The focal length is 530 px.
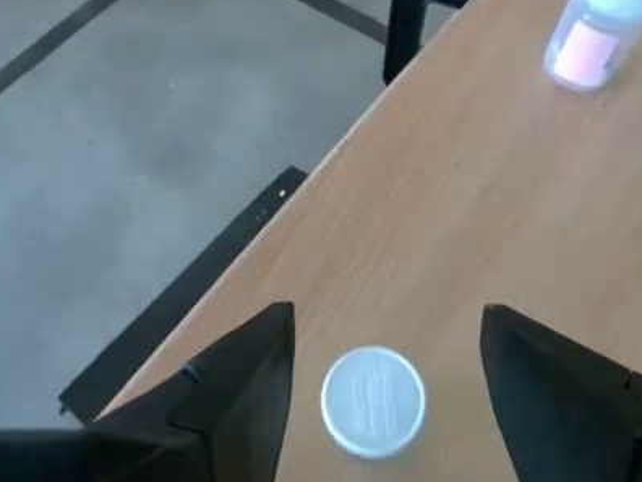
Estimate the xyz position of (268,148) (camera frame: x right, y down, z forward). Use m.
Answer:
(-0.136, -0.241, 1.381)

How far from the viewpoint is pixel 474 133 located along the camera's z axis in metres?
0.237

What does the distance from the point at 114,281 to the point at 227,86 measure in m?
0.611

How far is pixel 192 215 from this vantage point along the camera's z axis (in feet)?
4.319

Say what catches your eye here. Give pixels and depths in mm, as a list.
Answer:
- white cap [373, 403]: 133 mm

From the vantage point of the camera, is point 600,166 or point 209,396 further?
point 600,166

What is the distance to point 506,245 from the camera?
0.698ft

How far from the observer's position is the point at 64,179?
1386 mm

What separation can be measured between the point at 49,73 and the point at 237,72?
1.771 feet

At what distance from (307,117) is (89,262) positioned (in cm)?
65.3

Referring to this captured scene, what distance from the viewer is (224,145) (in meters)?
1.396

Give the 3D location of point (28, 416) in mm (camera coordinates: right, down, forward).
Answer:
(-619, 371, 1143)

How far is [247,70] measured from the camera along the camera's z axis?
1.494 m

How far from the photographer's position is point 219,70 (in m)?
1.500

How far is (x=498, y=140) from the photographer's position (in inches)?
9.22

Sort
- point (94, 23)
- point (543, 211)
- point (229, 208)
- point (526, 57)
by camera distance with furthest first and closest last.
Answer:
point (94, 23), point (229, 208), point (526, 57), point (543, 211)

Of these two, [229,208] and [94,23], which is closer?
[229,208]

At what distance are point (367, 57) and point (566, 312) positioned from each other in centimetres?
139.8
